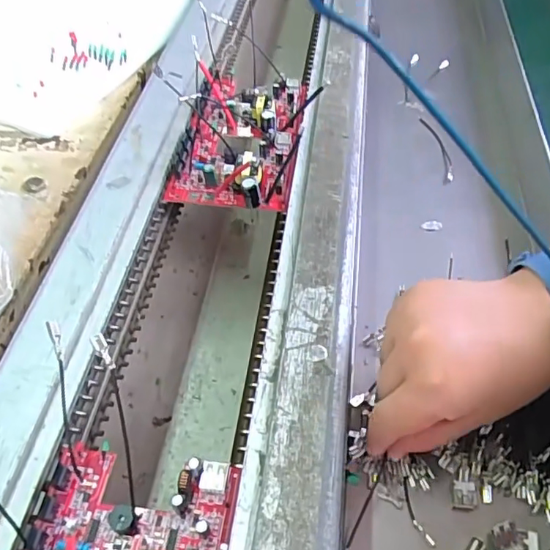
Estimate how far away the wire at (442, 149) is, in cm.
51.5
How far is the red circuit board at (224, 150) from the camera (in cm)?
43.5
